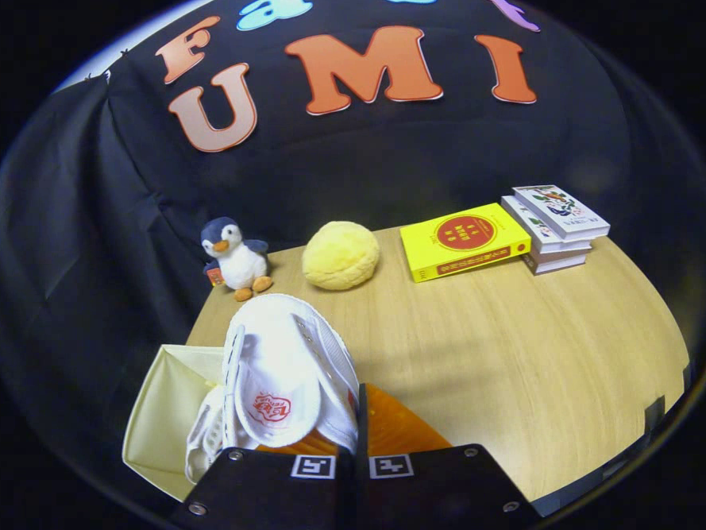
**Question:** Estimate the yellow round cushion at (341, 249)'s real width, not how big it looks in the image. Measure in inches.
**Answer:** Approx. 6.1 in

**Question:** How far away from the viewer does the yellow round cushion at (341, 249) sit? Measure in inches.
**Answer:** Approx. 19.5 in

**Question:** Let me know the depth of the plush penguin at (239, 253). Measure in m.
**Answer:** Approx. 0.570 m

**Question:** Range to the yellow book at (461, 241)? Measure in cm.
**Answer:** Approx. 49.7 cm

